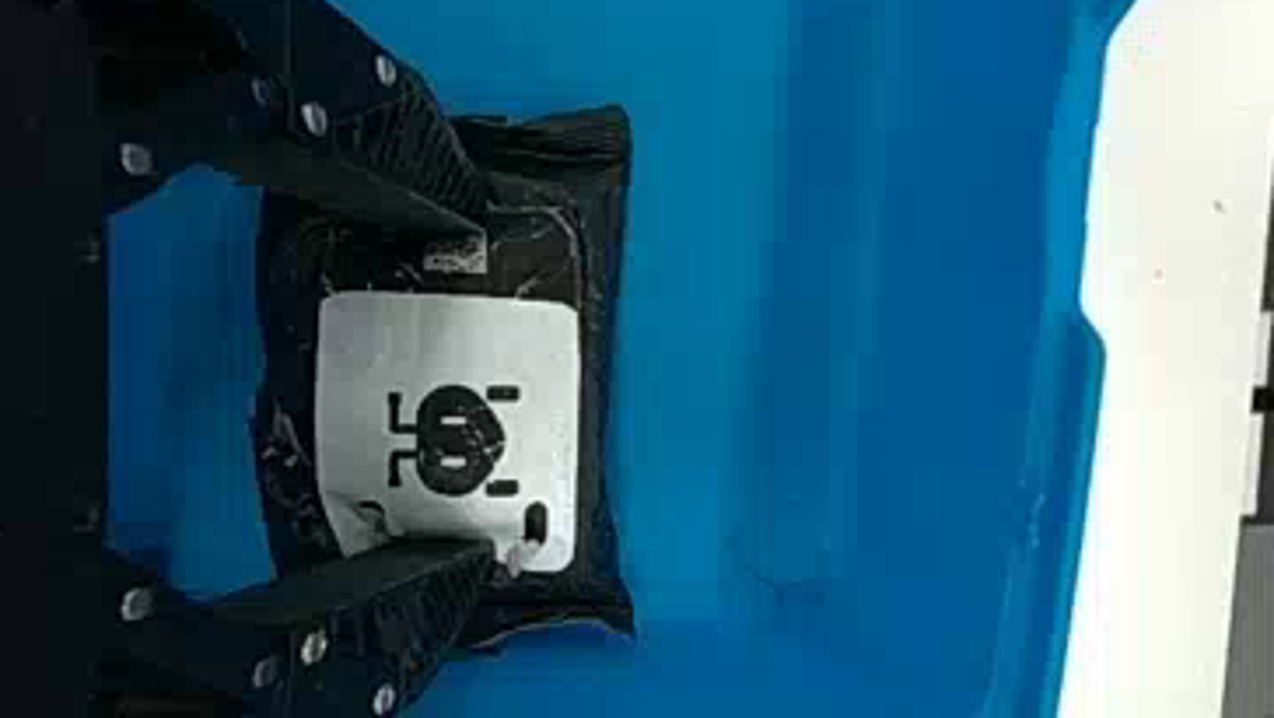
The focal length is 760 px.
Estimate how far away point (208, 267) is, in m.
0.173
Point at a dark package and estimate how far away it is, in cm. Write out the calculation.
Pixel: (428, 422)
Opposite edges: (267, 380), (606, 377)
Size in pixels = √((606 - 267)² + (380 - 377)²) = 339 px
True size ≈ 7.2 cm
Distance = focal length · true size / size in pixels = 760 · 7.2 / 339 = 16.1 cm
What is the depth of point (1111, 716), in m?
0.281
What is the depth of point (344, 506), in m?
0.160
